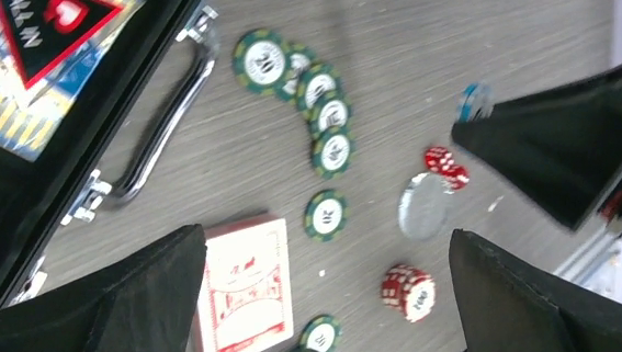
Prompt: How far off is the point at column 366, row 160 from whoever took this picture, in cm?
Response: 37.6

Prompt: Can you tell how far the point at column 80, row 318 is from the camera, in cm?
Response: 7.7

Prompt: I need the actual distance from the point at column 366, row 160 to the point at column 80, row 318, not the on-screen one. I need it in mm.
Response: 312

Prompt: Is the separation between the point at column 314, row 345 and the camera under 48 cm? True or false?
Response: True.

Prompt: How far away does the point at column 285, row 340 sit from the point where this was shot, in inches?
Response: 14.2

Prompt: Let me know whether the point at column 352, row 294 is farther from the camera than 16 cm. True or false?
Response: True.

